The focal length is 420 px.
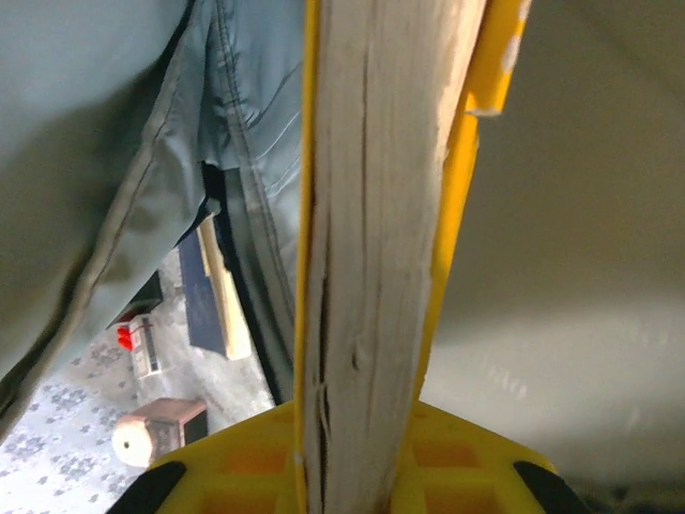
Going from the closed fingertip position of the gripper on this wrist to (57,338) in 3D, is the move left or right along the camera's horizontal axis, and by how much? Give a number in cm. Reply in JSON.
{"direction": "left", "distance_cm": 10.2}

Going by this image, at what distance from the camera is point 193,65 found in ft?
0.856

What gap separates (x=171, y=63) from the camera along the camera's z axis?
23.3 cm

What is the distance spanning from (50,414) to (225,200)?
25.73 inches

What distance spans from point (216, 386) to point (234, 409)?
0.044m

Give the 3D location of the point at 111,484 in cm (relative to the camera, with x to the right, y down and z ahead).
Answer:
(-40.7, 39.8, 72.3)

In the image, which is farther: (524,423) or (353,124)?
(524,423)

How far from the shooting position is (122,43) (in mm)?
194

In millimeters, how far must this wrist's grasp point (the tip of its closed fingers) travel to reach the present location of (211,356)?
405

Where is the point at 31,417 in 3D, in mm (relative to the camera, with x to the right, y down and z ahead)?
(-508, 260, 671)

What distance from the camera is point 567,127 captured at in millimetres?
160

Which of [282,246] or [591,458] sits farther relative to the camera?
[282,246]

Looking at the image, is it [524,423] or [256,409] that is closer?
[524,423]

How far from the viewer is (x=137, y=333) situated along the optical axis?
0.625 m

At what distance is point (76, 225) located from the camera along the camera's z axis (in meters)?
0.169

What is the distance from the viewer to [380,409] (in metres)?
0.057

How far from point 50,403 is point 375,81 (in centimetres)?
85.0

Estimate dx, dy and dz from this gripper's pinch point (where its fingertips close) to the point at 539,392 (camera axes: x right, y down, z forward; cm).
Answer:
(8.4, 2.4, 8.7)

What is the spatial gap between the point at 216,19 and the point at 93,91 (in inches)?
5.74

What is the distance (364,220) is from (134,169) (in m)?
0.176

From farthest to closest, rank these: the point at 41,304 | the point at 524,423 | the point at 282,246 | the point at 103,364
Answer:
the point at 103,364
the point at 282,246
the point at 524,423
the point at 41,304

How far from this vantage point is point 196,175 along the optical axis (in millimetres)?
243

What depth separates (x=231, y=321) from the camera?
1.257ft

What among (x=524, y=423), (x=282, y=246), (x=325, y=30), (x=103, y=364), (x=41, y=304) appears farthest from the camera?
(x=103, y=364)

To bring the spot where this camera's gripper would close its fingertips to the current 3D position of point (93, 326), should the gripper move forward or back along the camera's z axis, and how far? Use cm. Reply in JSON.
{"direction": "forward", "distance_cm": 6.9}

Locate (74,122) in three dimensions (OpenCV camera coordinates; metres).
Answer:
(-0.116, -0.057, 0.177)
